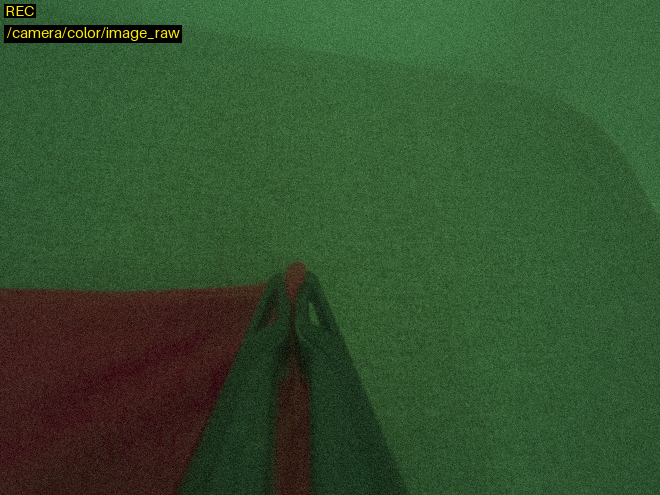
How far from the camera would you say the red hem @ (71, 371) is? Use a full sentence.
Seen from the camera, the red hem @ (71, 371) lies at a depth of 0.105 metres.
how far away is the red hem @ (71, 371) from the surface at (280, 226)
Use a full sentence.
The direct distance between the surface at (280, 226) and the red hem @ (71, 371) works out to 0.094 metres.
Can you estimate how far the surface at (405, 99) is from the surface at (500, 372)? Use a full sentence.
The distance separating the surface at (500, 372) and the surface at (405, 99) is roughly 0.167 metres.
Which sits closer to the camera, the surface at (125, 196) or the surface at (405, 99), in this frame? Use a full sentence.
When the surface at (125, 196) and the surface at (405, 99) are compared by distance to the camera, the closer is the surface at (125, 196).
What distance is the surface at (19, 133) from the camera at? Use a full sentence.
The image puts the surface at (19, 133) at a depth of 0.136 metres.
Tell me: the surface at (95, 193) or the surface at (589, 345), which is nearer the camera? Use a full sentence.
Checking the surface at (95, 193) against the surface at (589, 345), the one with less depth is the surface at (95, 193).
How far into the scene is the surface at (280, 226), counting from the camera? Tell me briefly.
The depth of the surface at (280, 226) is 0.148 metres.
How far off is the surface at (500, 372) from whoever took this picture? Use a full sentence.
The distance between the lens and the surface at (500, 372) is 0.145 metres.
